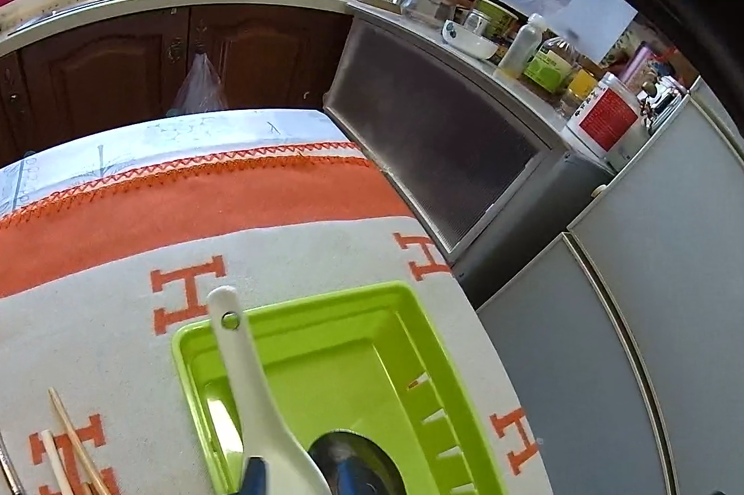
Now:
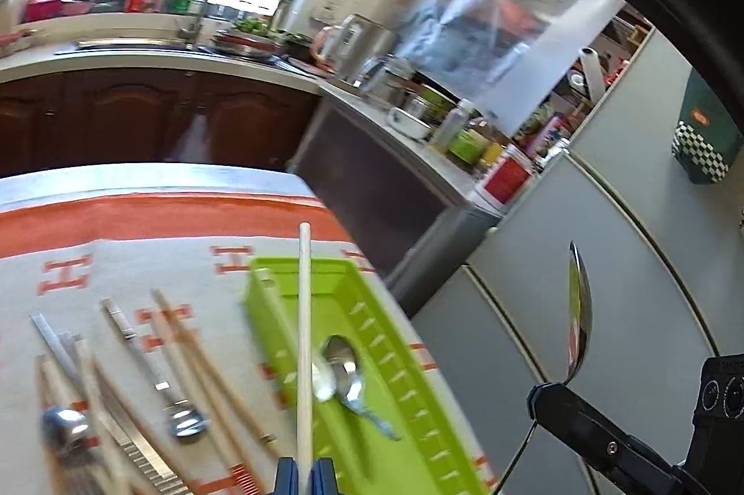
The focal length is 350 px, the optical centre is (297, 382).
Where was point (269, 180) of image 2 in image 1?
[276, 123]
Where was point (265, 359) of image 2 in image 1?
out of view
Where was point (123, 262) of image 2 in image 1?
[15, 339]
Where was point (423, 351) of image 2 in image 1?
[523, 423]
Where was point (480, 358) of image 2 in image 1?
[579, 362]
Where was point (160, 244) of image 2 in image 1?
[69, 287]
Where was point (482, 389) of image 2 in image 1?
[577, 401]
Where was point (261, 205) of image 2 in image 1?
[255, 168]
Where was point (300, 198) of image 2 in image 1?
[321, 146]
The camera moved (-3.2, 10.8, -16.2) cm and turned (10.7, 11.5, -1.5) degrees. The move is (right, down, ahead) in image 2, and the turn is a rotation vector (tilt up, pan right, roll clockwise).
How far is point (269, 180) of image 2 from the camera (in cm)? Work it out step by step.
In image 1: (276, 123)
Lens distortion: too large to triangulate
Depth by eye ≈ 47.5 cm
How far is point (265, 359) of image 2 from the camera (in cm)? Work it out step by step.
In image 1: out of view, so can't triangulate
Depth by eye ≈ 29.1 cm
